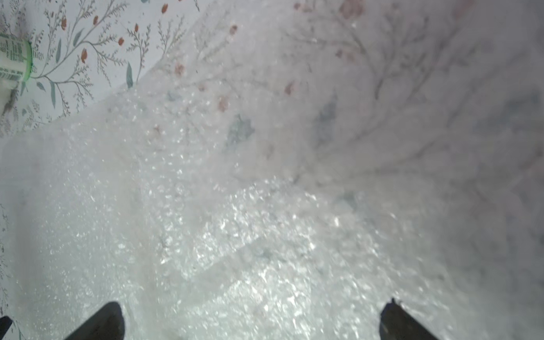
> hey which is further back, the spot at pixel column 271, row 297 or the spot at pixel column 389, row 144
1) the spot at pixel column 271, row 297
2) the spot at pixel column 389, row 144
1
> Can you tell if the spot at pixel column 119, row 24 is closer to the camera than the spot at pixel column 339, row 42?
1) No
2) Yes
1
> What's the distance to the spot at pixel column 325, row 80 from the camera position?
1) 109.4 cm
2) 15.0 cm
3) 29.1 cm
4) 56.4 cm
2
> Any idea how far the spot at pixel column 119, row 24 is from the spot at pixel column 468, row 27?
1) 12.0 cm
2) 28.5 cm
3) 18.5 cm
2
> How far does the spot at pixel column 271, row 297 sit from the spot at pixel column 325, row 80?
1) 12.9 cm
2) 4.0 cm
3) 23.2 cm
4) 7.2 cm
1
> Tell me how far into the scene the spot at pixel column 361, row 187 sits, measured from the camera.
1) 14.1 cm
2) 8.1 cm
1
> What distance is the spot at pixel column 468, row 27 from the camera at?
1) 23.8 cm
2) 11.9 cm
2
